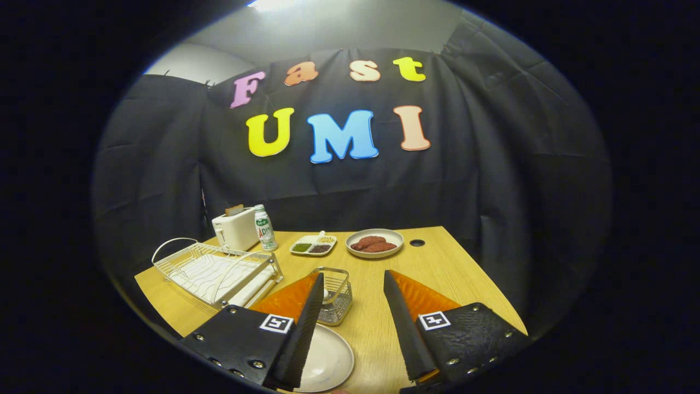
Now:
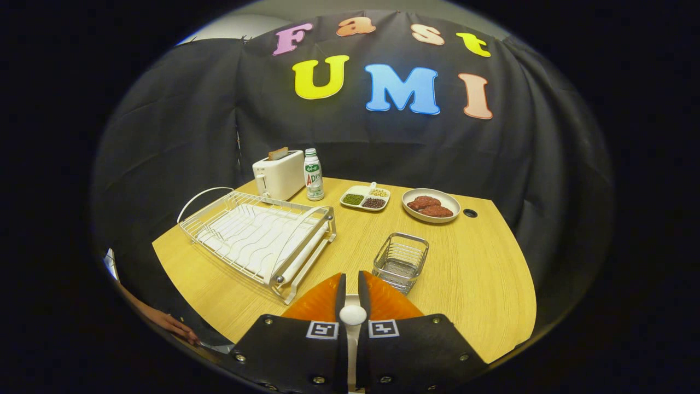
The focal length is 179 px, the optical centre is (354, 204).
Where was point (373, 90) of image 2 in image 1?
[316, 142]
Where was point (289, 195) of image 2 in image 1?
[246, 247]
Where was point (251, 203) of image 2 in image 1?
[212, 253]
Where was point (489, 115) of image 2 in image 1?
[426, 144]
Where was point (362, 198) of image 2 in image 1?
[310, 245]
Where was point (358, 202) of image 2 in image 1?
[306, 249]
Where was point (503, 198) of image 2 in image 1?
[459, 220]
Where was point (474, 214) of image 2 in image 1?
[422, 243]
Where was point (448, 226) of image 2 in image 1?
[392, 258]
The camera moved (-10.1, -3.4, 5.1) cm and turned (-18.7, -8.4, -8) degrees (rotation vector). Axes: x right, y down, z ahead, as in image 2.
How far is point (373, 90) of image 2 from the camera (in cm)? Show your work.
Same point in image 1: (316, 142)
Lens distortion: too large to triangulate
Depth ≈ 63.7 cm
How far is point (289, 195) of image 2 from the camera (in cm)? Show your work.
Same point in image 1: (246, 247)
Lens distortion: too large to triangulate
Depth ≈ 59.8 cm
